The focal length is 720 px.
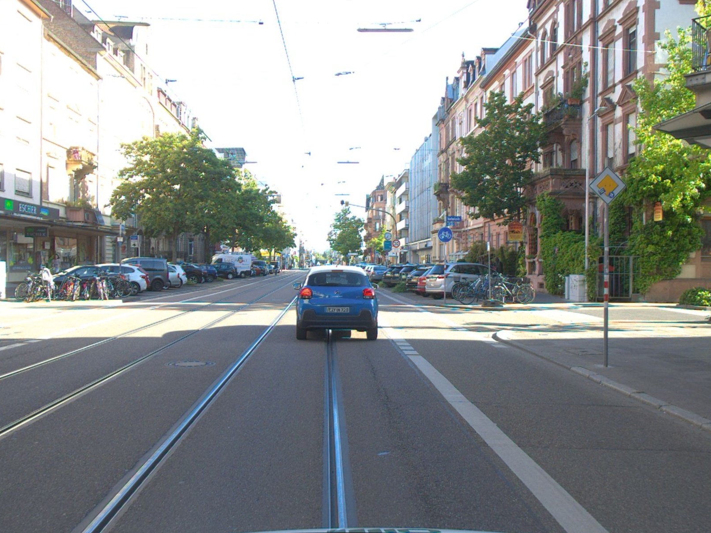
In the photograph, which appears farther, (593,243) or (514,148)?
(514,148)

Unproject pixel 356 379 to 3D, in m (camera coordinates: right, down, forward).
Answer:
(0.01, 1.45, 9.66)

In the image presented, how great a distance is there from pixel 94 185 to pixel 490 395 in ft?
162

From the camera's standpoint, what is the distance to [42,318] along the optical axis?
66.0 ft

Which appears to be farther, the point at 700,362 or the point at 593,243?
the point at 593,243

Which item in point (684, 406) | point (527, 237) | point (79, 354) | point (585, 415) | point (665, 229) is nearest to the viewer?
point (585, 415)

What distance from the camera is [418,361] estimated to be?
1141cm

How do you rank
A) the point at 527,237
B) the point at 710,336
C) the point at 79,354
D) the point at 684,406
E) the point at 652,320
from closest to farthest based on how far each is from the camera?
the point at 684,406 → the point at 79,354 → the point at 710,336 → the point at 652,320 → the point at 527,237

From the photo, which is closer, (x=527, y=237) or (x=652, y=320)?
(x=652, y=320)

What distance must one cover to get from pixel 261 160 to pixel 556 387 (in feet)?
152

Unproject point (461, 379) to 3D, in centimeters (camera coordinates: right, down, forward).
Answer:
(143, 145, 964)

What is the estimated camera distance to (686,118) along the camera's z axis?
38.8 feet

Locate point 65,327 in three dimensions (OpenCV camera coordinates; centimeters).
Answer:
(-712, 143, 1751)

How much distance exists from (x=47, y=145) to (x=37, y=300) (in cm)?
1927

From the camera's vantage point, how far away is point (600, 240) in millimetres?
31703

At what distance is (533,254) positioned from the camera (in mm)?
38142

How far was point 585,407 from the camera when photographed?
7.94 m

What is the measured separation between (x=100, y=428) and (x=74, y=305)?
2112cm

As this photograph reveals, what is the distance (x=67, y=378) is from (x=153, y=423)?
11.0ft

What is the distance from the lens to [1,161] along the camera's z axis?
123ft

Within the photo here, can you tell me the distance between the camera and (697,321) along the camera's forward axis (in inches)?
748

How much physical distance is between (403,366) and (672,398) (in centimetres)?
381

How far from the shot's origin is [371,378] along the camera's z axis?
968cm
